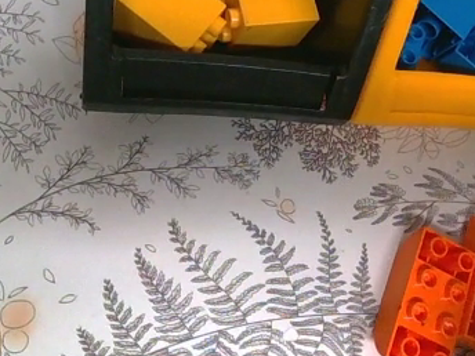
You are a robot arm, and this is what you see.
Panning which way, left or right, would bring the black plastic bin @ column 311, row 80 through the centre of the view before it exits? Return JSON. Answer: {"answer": "right"}
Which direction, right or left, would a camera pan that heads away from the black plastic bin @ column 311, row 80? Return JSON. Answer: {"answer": "left"}
